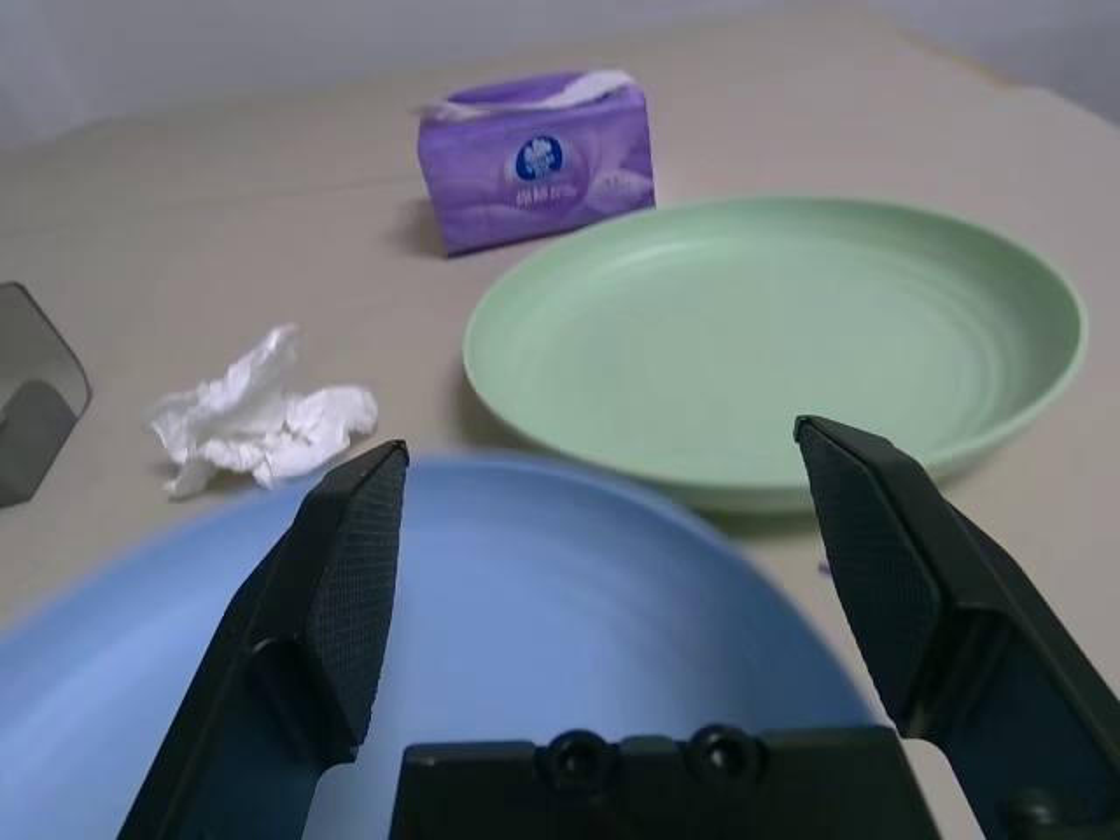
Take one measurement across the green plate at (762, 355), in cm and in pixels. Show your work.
Real size: about 18.1 cm
Endpoints: (464, 355), (1082, 355)
Size in the image = 1082 - 464 = 618 px
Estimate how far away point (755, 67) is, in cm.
62.8
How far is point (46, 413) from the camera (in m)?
0.272
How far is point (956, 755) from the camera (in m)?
0.081
